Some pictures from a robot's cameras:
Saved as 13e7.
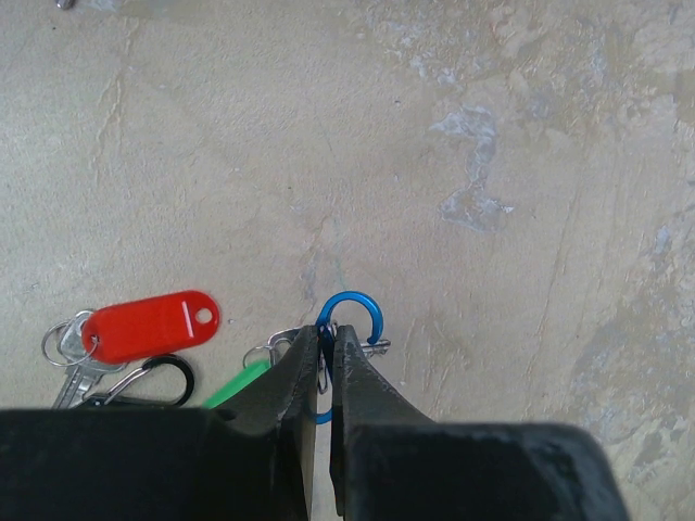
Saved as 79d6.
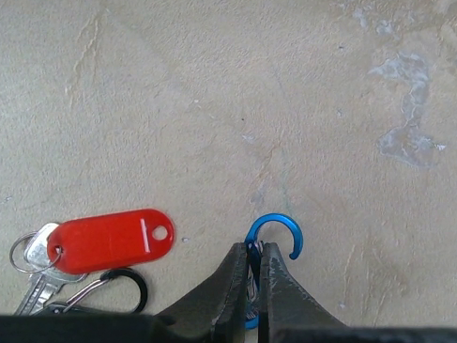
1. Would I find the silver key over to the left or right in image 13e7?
Left
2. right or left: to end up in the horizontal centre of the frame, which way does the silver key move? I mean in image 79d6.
Right
